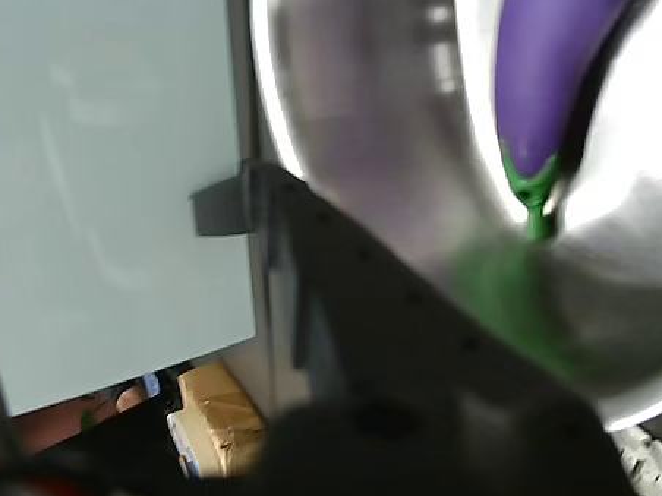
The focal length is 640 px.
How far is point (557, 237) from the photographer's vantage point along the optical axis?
0.268 meters

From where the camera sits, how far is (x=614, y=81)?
0.223 metres

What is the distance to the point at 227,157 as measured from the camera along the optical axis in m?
0.503

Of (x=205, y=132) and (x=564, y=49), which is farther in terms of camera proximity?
(x=205, y=132)

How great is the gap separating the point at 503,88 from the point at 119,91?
0.295 m

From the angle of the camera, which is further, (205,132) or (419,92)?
(205,132)

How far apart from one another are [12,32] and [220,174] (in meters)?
0.207

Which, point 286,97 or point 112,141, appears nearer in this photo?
point 286,97

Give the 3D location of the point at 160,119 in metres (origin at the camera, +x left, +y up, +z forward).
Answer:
(0.128, 0.097, 0.458)

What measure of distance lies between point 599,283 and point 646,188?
0.149ft

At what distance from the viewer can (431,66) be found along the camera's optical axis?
278mm

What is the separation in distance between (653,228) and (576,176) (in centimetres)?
4.4

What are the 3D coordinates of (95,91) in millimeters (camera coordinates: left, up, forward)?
(168, 113, 421)

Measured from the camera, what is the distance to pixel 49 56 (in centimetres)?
39.1

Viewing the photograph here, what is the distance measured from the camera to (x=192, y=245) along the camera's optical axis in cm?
52.1

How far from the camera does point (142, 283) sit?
51.5cm

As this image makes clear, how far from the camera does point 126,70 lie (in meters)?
0.427

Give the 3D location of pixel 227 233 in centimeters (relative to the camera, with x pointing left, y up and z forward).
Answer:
(8.4, 1.2, 51.4)

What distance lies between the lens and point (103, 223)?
1.548 ft

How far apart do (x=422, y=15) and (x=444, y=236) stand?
0.099 meters
